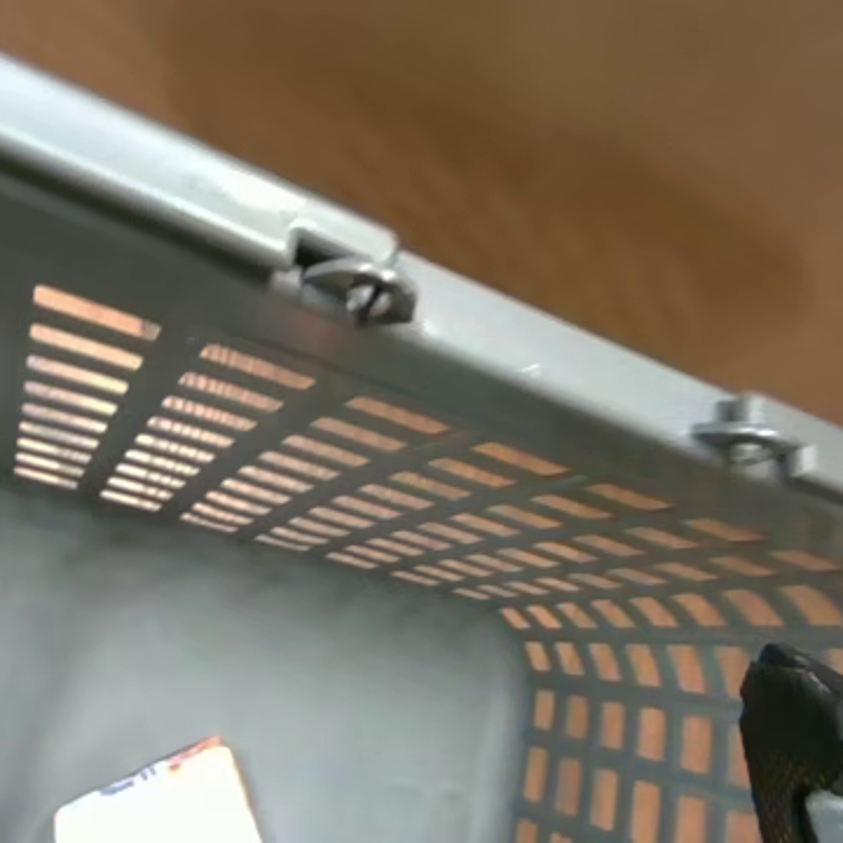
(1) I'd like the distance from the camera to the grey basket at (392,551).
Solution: roughly 328 mm
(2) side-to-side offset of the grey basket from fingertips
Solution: right 16 mm
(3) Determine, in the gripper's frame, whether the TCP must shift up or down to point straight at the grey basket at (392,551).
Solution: down
